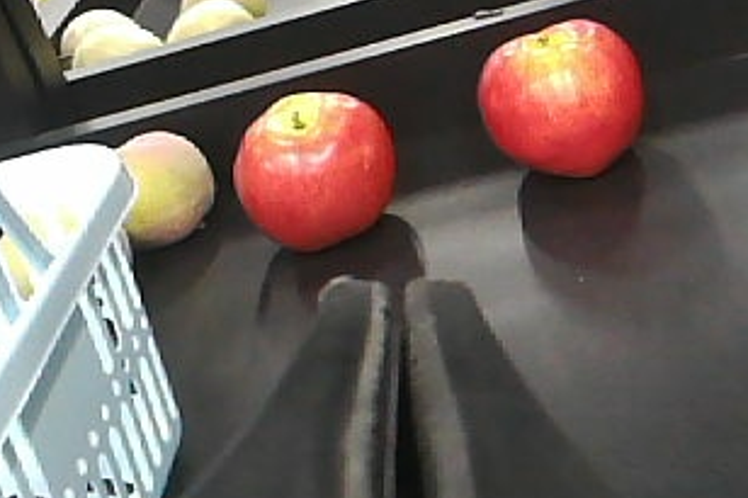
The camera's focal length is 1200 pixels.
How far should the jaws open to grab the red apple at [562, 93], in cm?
9.6 centimeters
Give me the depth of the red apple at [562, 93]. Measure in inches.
26.8 inches
